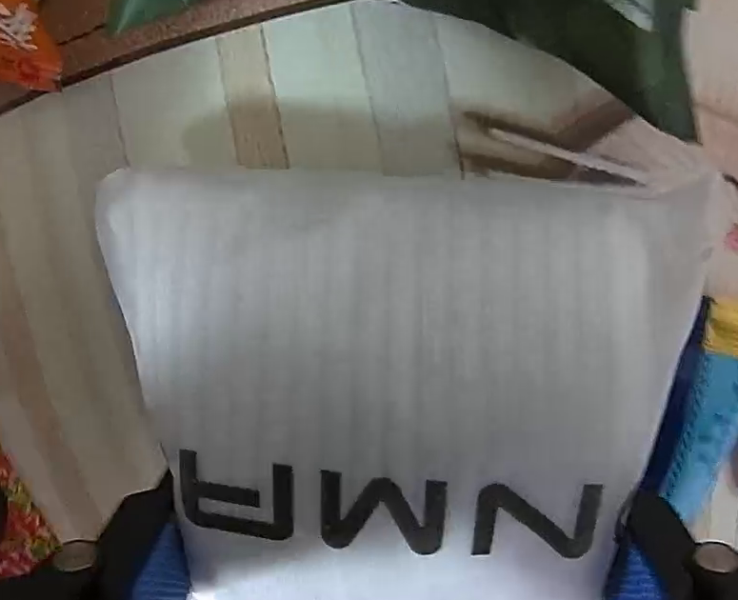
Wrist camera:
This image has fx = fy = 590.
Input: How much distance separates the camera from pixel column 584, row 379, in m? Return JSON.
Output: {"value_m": 0.084}
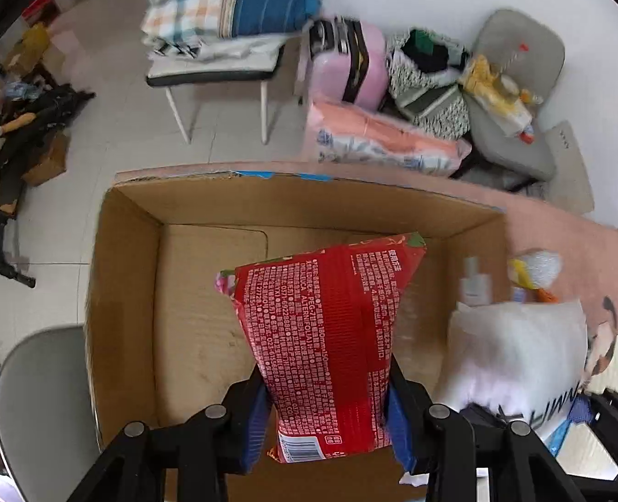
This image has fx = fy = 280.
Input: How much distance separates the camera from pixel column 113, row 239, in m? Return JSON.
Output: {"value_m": 0.192}
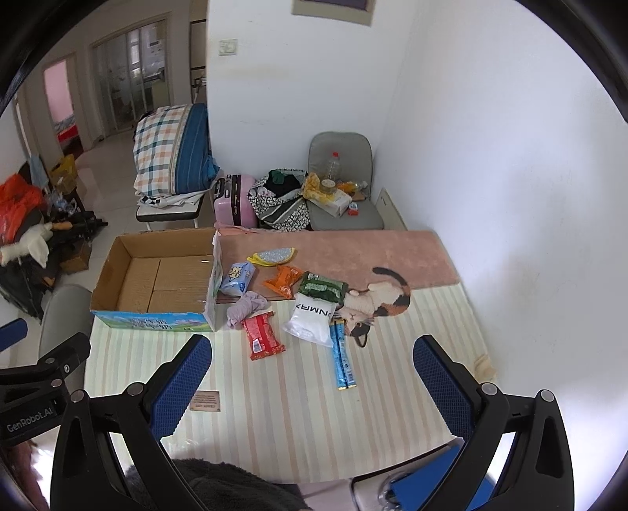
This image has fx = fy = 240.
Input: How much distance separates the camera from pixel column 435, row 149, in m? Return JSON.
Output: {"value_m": 0.815}
